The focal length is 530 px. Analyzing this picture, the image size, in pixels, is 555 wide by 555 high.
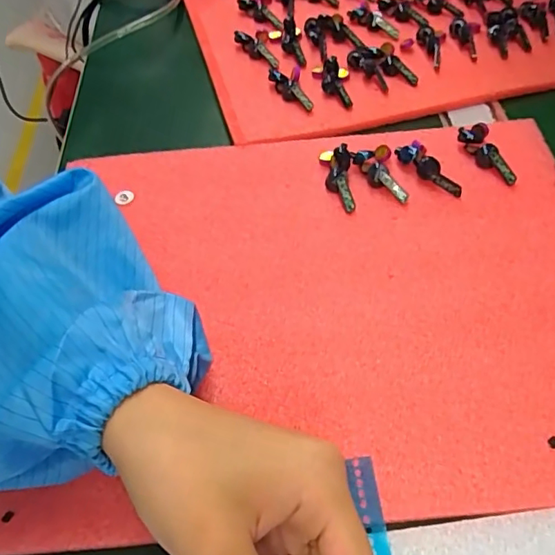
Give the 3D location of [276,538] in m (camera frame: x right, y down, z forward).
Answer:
(0.000, 0.098, 0.198)

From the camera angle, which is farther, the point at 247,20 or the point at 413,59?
the point at 247,20

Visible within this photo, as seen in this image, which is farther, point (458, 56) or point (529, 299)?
point (458, 56)

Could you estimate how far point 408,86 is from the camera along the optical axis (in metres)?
0.432

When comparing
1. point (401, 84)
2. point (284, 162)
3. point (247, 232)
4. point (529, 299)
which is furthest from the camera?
point (401, 84)

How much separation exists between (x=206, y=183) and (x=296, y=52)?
16.7 cm

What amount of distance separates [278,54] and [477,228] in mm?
240

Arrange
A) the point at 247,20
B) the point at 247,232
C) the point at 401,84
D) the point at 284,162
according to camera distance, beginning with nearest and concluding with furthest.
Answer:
1. the point at 247,232
2. the point at 284,162
3. the point at 401,84
4. the point at 247,20

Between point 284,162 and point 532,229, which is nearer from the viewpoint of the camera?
point 532,229

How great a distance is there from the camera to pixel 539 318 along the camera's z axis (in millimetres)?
295

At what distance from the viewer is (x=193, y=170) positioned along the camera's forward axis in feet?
1.255

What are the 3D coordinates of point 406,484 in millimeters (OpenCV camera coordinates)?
(60, 96, 246)

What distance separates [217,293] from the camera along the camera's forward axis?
315mm

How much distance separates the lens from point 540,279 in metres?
0.310

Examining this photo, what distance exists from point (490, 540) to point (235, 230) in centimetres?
22.0

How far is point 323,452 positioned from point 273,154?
0.256m

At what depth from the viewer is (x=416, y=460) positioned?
251mm

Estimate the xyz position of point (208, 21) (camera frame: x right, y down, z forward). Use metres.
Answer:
(-0.067, -0.249, 0.514)

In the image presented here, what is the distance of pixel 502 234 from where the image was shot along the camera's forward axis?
0.330m

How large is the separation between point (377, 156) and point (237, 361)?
7.17 inches

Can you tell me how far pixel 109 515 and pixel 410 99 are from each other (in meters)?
0.359

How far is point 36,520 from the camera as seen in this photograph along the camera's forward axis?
0.805ft

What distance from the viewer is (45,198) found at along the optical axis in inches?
11.80
